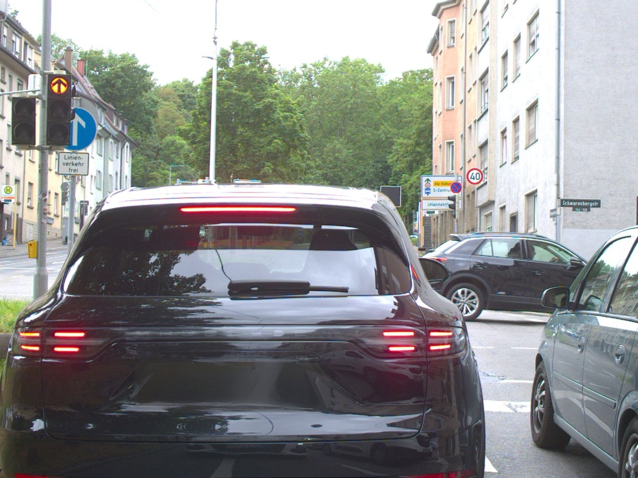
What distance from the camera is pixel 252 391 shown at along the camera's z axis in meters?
4.91

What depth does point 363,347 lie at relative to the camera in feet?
16.0

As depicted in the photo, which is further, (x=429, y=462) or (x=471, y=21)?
(x=471, y=21)

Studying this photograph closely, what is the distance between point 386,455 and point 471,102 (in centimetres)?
6004

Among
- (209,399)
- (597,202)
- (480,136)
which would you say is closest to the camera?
(209,399)

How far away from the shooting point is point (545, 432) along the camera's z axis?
9.47m

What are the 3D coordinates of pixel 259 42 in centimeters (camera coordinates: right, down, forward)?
(-276, -909, 6330)

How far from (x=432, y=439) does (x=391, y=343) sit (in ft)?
1.24

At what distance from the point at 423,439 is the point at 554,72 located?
3621 centimetres

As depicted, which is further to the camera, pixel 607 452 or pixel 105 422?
pixel 607 452

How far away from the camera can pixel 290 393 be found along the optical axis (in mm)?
4865

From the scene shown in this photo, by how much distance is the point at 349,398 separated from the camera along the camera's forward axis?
5088 millimetres

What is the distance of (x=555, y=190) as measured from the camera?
39.4 meters

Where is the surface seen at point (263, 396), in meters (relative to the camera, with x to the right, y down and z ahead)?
(-0.20, 0.56, 4.90)

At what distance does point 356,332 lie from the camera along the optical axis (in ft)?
16.2

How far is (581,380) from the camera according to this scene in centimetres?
823

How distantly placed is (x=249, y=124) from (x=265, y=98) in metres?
1.39

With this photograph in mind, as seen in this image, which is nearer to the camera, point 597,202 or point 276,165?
point 597,202

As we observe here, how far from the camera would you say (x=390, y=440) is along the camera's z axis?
5066 mm

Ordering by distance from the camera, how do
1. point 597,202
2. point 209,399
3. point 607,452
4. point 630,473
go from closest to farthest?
point 209,399 → point 630,473 → point 607,452 → point 597,202

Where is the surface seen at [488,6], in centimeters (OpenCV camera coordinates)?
(716, -974, 5768)

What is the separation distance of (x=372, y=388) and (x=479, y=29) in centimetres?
5675

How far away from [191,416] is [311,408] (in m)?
0.43
